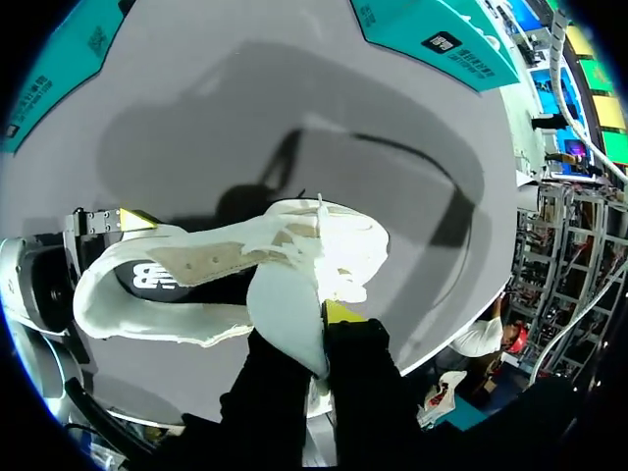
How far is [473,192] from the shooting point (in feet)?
1.09

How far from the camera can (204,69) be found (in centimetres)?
15.8

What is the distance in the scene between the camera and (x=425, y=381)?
1464mm

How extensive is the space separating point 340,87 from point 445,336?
1.775 ft

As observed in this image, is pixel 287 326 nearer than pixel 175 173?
Yes

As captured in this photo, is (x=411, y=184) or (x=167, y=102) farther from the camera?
(x=411, y=184)

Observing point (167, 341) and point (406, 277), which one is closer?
point (167, 341)

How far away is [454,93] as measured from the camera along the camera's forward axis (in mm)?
290

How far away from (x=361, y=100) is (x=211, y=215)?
223 mm

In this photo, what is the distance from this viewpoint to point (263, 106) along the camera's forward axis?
0.19 m

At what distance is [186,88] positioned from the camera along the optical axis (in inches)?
6.17

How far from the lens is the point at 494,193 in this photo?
37.5 centimetres

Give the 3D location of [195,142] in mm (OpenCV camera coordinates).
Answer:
(-125, -85, 173)

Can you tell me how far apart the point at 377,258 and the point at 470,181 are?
30.5 cm

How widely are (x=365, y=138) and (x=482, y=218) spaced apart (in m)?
0.34

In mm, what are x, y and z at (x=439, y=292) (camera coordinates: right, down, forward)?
(227, 126, 330)

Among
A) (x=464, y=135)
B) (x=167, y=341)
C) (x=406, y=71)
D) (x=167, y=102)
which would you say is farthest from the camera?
(x=464, y=135)

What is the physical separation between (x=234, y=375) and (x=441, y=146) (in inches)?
18.57

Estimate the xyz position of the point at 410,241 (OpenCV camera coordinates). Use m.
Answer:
(0.134, 0.023, 0.281)

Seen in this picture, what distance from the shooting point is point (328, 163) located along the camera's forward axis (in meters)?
0.22

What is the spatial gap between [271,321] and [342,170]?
19.0cm

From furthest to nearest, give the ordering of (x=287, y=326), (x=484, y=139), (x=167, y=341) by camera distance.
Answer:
(x=484, y=139), (x=167, y=341), (x=287, y=326)

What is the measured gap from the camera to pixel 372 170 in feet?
0.80
